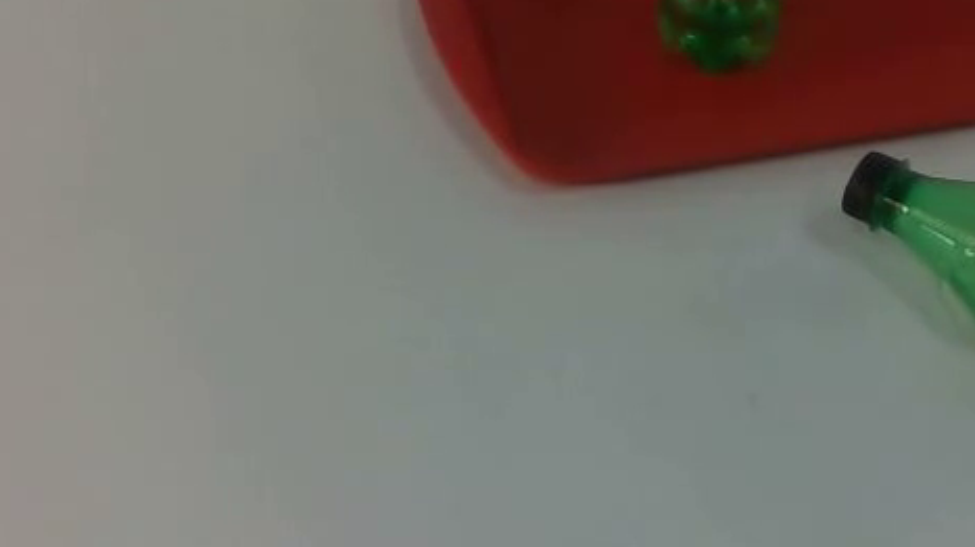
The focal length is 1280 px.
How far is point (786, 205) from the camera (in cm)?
58.2
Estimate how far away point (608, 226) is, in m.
0.57
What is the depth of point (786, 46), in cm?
65.0
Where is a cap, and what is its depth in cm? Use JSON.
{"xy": [867, 184], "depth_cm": 53.6}
